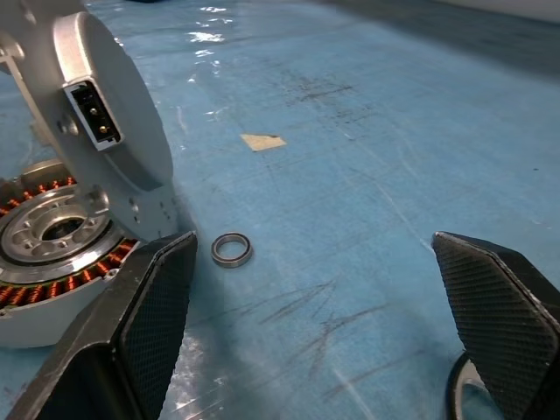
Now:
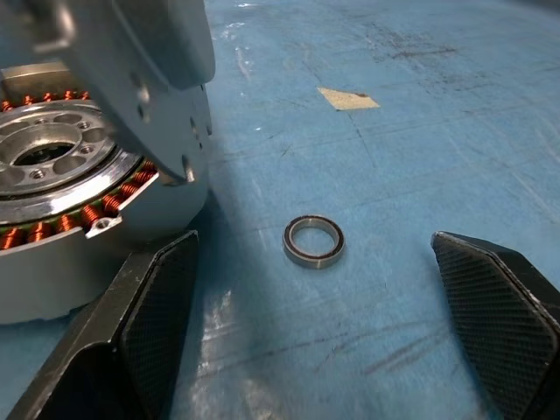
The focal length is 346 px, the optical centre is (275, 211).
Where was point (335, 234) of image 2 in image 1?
[245, 243]
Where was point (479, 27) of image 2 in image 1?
[373, 63]
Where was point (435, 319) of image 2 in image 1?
[308, 288]
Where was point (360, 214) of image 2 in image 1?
[265, 227]
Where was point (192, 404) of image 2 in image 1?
hidden
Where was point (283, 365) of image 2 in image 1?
[211, 328]
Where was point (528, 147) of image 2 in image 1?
[390, 162]
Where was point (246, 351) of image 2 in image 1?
[187, 323]
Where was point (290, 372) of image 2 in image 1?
[215, 331]
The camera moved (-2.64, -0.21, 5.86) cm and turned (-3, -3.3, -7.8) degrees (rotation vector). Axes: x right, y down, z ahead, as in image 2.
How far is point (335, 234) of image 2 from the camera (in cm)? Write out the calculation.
Match in image 1: (245, 243)
Lens distortion: small
With the camera's turn undone = (245, 243) rotated by (3, 3.3, 7.8) degrees = (262, 222)
Disparity in x = 262 - 335 = -73 px
Pixels from centre = 262 - 275 = -13 px
Depth = (focal length * move right - pixels from centre * move ahead) / disparity = (346 * (-2.64) - (-13) * 5.86) / (-73) = (-913.44 - (-76.18)) / (-73) = -837.26 / (-73) = 11.5 cm
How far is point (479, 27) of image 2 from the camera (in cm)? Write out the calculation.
Match in image 1: (373, 63)
Lens distortion: small
With the camera's turn undone = (373, 63) rotated by (3, 3.3, 7.8) degrees = (419, 55)
Disparity in x = 419 - 479 = -60 px
Pixels from centre = 419 - 275 = 144 px
Depth = (focal length * move right - pixels from centre * move ahead) / disparity = (346 * (-2.64) - 144 * 5.86) / (-60) = (-913.44 - 843.84) / (-60) = -1757.28 / (-60) = 29.3 cm
